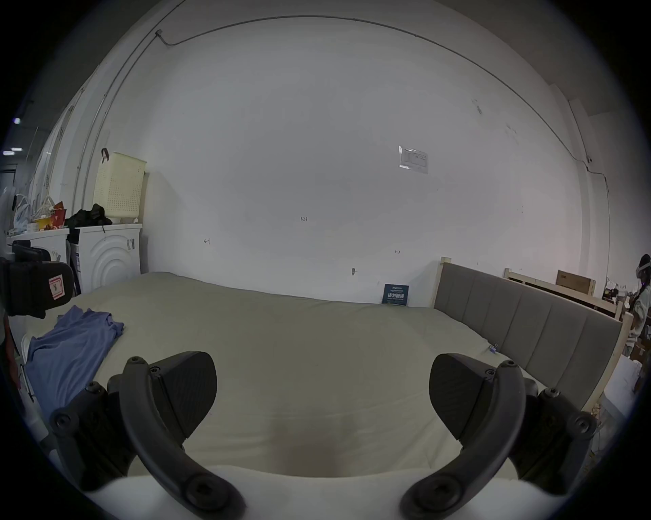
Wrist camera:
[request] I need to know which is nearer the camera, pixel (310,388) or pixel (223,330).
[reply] pixel (310,388)
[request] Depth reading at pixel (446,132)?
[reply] 105.2cm
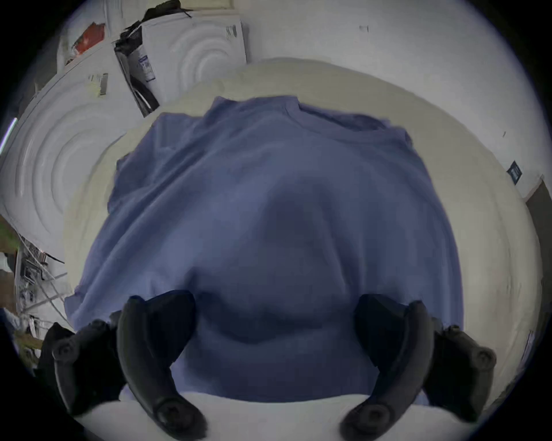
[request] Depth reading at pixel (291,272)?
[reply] 8.9cm
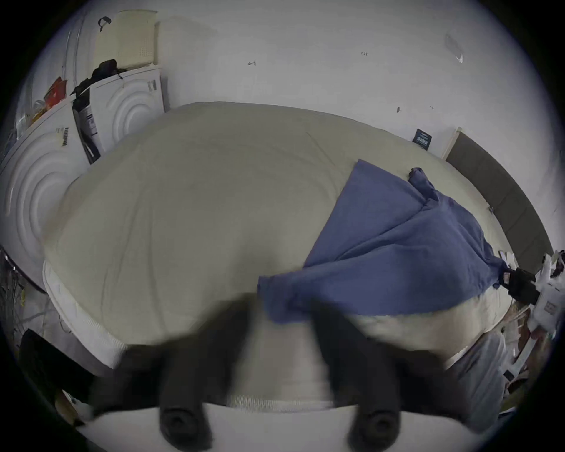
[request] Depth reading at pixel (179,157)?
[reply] 32.3cm
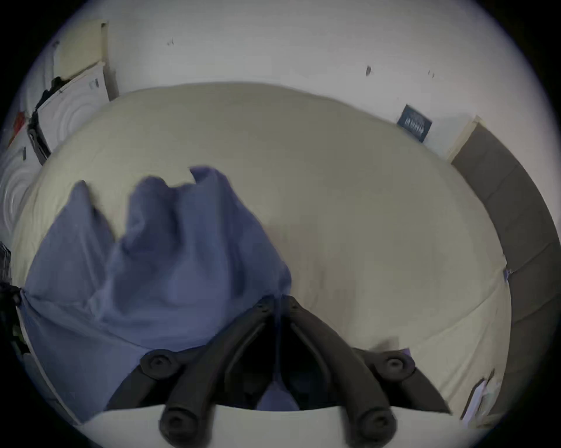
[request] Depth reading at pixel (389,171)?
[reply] 26.5cm
